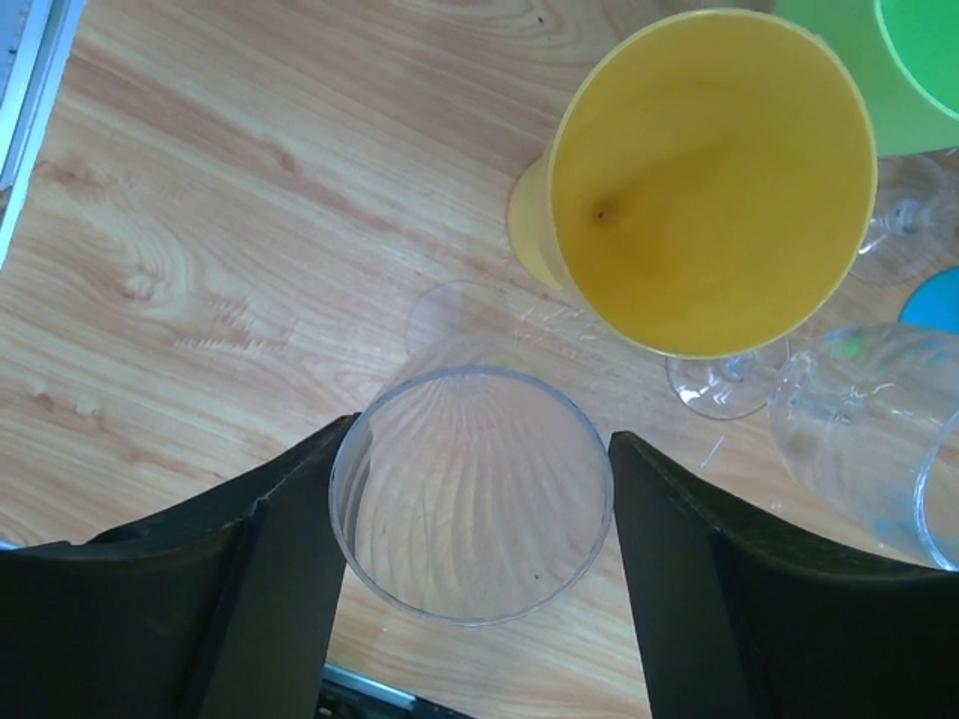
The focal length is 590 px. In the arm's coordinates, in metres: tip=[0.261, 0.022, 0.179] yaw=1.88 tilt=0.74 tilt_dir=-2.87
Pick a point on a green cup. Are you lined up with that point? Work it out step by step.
Green cup: at (914, 89)
Going straight down, the gripper lands at: (479, 356)
Error right in the image: about 0.102 m
Error up in the image: about 0.088 m
Image right, in the arm's axes = (cos(yaw), sin(yaw)) = (cos(1.88), sin(1.88)) = (-0.304, 0.953)
Image up, in the arm's axes = (-sin(yaw), cos(yaw)) = (-0.953, -0.304)
Move = error right * image right + error up * image up = 0.102 * (-0.304, 0.953) + 0.088 * (-0.953, -0.304) = (-0.115, 0.070) m
New position = tip + move = (0.261, 0.022) + (-0.115, 0.070) = (0.146, 0.092) m
Length of the move = sqrt((-0.115)^2 + 0.070^2) = 0.135 m
Lined up (within 0.02 m)? 0.135 >= 0.02, so no
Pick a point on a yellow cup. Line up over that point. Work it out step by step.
Yellow cup: at (700, 190)
Going straight down, the gripper lands at: (479, 356)
Error right in the image: about 0.077 m
Error up in the image: about 0.075 m
Image right, in the arm's axes = (cos(yaw), sin(yaw)) = (cos(1.88), sin(1.88)) = (-0.304, 0.953)
Image up, in the arm's axes = (-sin(yaw), cos(yaw)) = (-0.953, -0.304)
Move = error right * image right + error up * image up = 0.077 * (-0.304, 0.953) + 0.075 * (-0.953, -0.304) = (-0.095, 0.051) m
New position = tip + move = (0.261, 0.022) + (-0.095, 0.051) = (0.166, 0.073) m
Length of the move = sqrt((-0.095)^2 + 0.051^2) = 0.108 m
Already lined up (within 0.02 m)? 0.108 >= 0.02, so no
